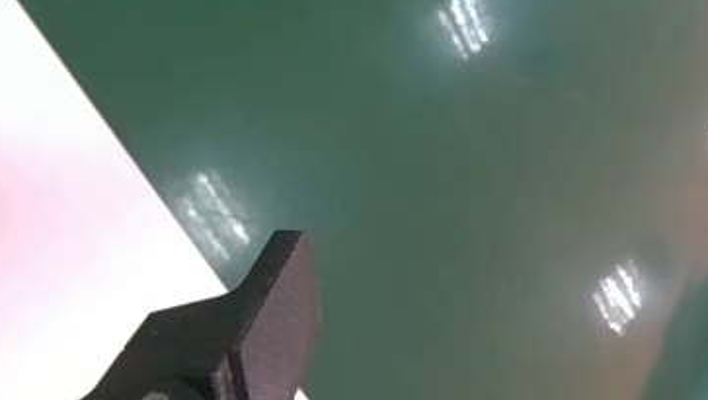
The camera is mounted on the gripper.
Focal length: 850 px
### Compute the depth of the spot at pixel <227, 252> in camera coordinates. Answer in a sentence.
The spot at pixel <227, 252> lies at roughly 34.5 cm from the camera.

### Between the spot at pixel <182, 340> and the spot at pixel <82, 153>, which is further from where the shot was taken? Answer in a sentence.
Of the spot at pixel <82, 153> and the spot at pixel <182, 340>, the camera is farther from the spot at pixel <82, 153>.

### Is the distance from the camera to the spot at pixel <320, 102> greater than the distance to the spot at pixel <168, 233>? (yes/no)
yes

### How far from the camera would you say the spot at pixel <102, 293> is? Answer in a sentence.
Judging by eye, the spot at pixel <102, 293> is 30.8 cm from the camera.

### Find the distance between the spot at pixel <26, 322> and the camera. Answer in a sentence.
The depth of the spot at pixel <26, 322> is 29.2 cm.

